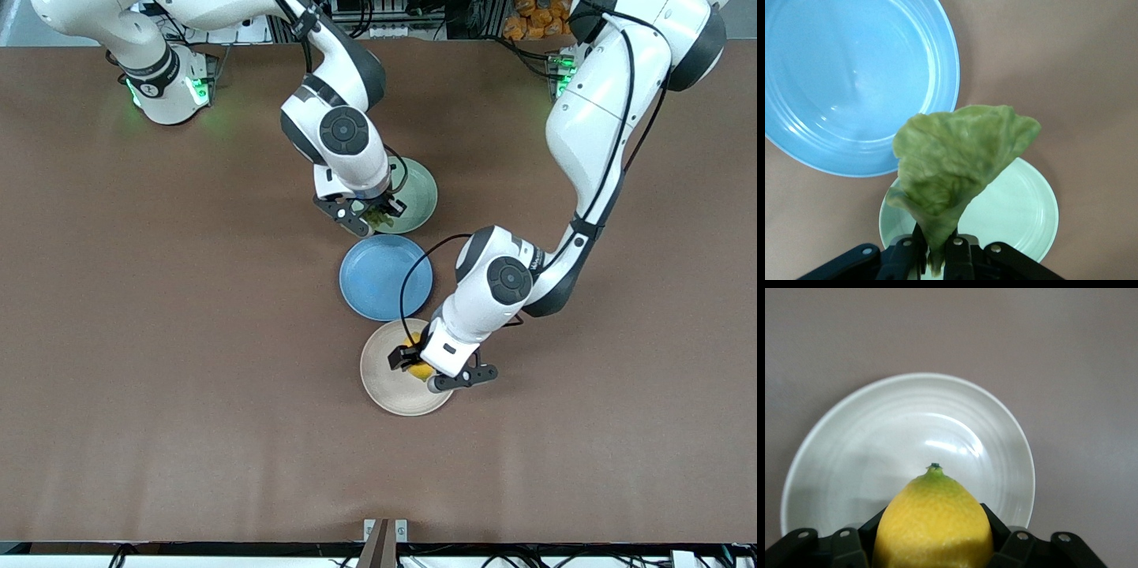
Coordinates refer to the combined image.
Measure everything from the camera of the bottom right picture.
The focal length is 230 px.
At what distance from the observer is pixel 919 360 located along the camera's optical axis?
7.44 inches

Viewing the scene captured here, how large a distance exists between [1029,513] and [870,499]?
139 mm

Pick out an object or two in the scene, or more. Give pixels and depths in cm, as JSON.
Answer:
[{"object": "lemon", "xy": [934, 519], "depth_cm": 10.0}]

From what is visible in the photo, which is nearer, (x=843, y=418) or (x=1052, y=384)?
(x=843, y=418)

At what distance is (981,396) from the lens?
18.5cm

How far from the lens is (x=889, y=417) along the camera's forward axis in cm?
17.1

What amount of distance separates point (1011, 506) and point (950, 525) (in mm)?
125

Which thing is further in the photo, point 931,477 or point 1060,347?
point 1060,347

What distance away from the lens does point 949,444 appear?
19.2 centimetres

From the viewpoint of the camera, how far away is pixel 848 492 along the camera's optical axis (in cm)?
16.6

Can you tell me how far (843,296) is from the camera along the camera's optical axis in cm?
16.6

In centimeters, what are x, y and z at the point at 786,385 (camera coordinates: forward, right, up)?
(15.6, -11.7, 3.1)

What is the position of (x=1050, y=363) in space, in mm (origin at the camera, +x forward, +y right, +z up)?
(238, 104, 72)

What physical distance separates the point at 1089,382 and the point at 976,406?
6.31 inches

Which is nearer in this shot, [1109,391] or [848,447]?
[848,447]

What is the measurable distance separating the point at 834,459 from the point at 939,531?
0.341 ft

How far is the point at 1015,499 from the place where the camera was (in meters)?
0.208

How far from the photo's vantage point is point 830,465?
159mm
